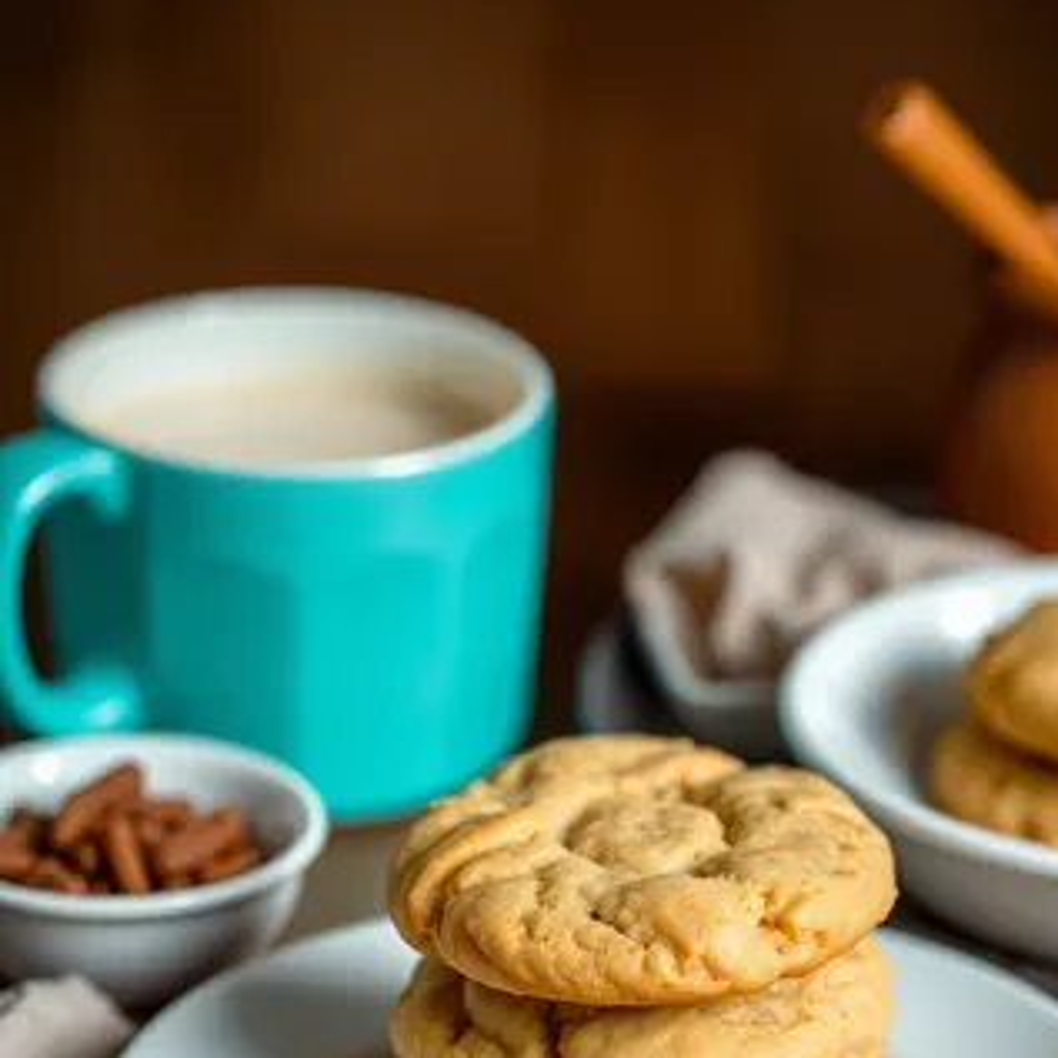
Not the pixel distance, the real one: how far is the cinnamon stick at x=969, y=181 from the stack of cookie at x=645, y=1026 in inches?
11.6
How far does the beige linen napkin at x=772, y=565 lie from the point of view of this shot in inches?
37.2
